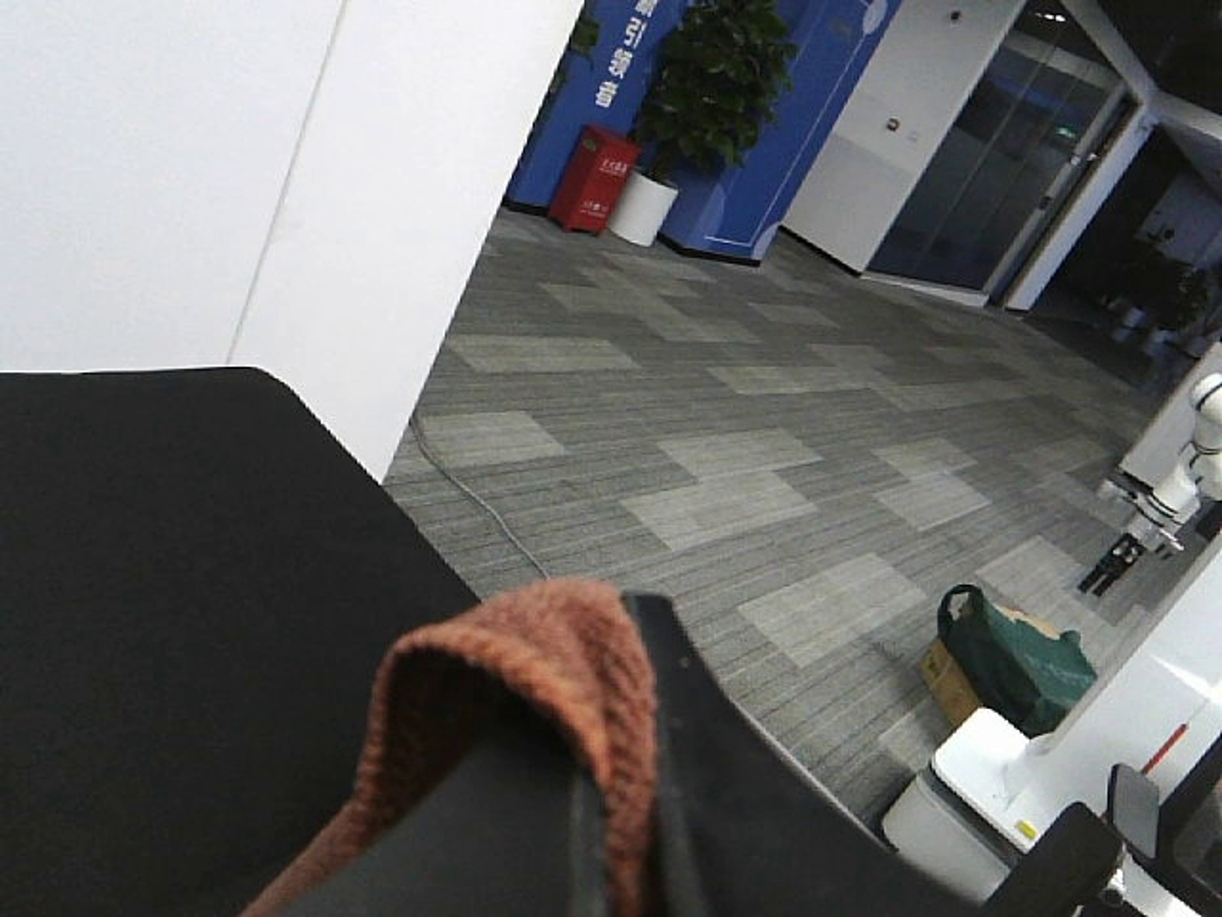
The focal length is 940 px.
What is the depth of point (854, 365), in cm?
533.4
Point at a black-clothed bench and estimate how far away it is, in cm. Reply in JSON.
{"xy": [174, 612], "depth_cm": 82.0}
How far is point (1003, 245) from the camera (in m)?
7.974
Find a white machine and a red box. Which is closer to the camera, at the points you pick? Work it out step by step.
White machine: at (1180, 472), depth ≈ 178.7 cm
Red box: at (596, 176), depth ≈ 526.9 cm
Depths: 178.7 < 526.9
Closer: white machine
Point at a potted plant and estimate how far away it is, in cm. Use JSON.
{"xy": [716, 79], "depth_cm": 529.1}
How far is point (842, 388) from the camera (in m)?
4.840
